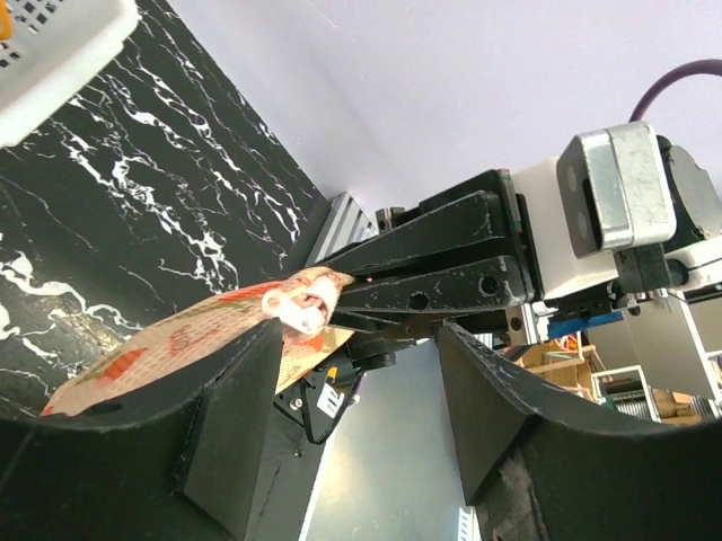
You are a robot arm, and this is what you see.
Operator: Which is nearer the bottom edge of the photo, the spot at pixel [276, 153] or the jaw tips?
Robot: The jaw tips are closer to the bottom edge than the spot at pixel [276, 153].
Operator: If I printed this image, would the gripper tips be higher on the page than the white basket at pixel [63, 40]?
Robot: No.
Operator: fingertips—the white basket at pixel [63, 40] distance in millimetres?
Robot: The white basket is 406 millimetres away.
